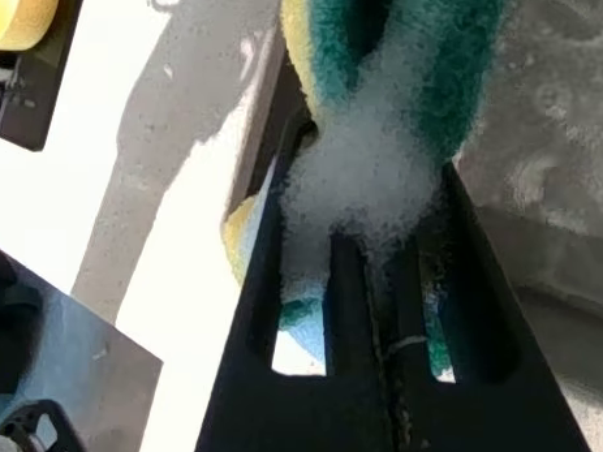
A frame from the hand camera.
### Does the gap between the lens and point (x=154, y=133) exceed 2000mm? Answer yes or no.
no

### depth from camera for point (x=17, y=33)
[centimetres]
80.0cm

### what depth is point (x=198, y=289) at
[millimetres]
610mm

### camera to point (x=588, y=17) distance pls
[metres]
0.643m

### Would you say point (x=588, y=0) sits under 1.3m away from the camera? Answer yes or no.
yes

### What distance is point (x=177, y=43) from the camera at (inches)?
26.5in

